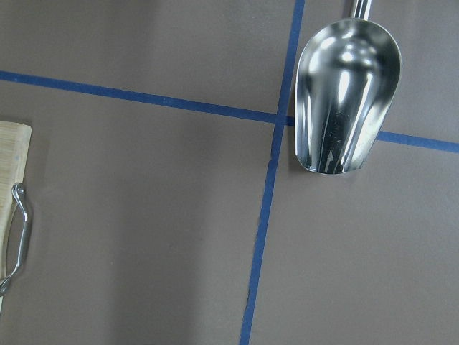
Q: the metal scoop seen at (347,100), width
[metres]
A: 0.093 metres wide.
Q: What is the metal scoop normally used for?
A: Scooping dry goods or ice
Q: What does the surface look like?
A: It is a flat, grey surface crossed by blue lines.
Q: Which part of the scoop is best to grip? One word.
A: Handle
